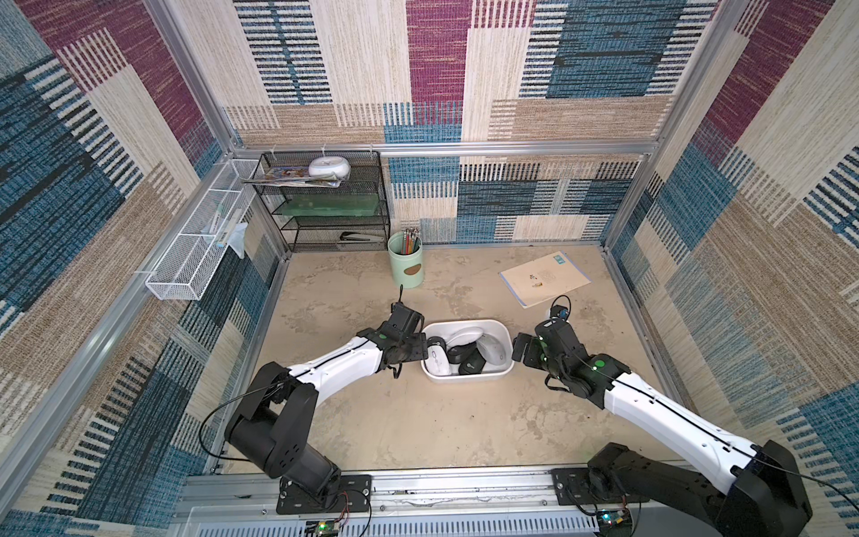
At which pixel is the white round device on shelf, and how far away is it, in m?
(325, 167), 0.912 m
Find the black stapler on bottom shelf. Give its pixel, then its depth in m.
(346, 236), 1.117 m
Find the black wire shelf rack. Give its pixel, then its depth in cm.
(327, 201), 109.6 cm
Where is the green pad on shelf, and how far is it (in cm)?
(294, 205), 100.7 cm
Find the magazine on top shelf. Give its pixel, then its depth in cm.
(276, 175), 92.9 cm
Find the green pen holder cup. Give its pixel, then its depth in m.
(406, 251), 1.033 m
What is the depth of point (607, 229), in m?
1.218
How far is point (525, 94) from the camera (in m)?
0.859
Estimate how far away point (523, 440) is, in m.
0.824
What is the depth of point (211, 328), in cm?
86.7
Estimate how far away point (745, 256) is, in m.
0.718
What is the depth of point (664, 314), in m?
0.981
